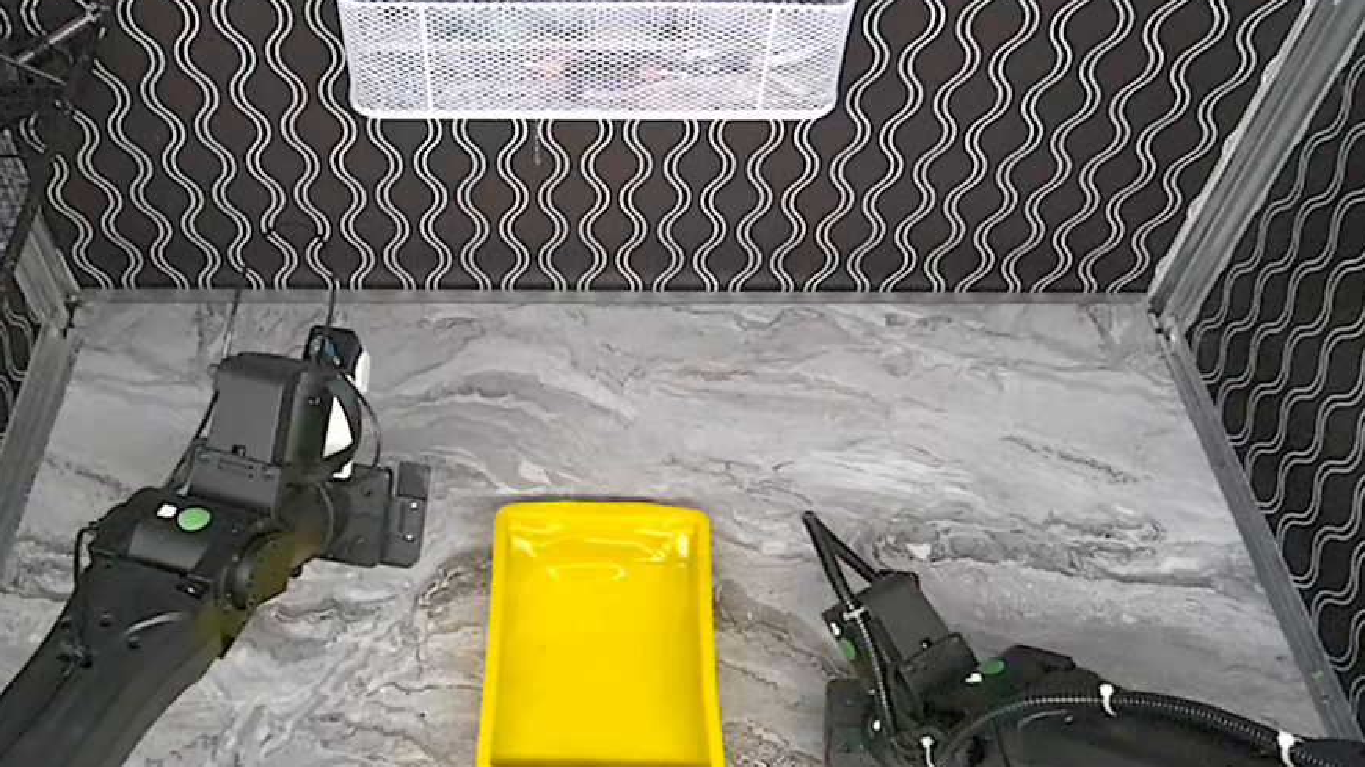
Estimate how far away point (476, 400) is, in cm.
114.6
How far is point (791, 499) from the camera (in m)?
1.072
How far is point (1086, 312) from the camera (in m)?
1.219
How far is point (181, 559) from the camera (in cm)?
55.8
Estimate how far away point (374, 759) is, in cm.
91.9
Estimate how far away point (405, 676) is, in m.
0.962
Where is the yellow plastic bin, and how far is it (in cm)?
(603, 689), 93.0 cm
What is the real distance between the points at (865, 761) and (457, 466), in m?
0.454
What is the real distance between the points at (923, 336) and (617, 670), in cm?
50.3
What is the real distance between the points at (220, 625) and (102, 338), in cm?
73.4
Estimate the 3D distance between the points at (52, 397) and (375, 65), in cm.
51.5
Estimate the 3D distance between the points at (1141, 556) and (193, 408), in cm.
88.8
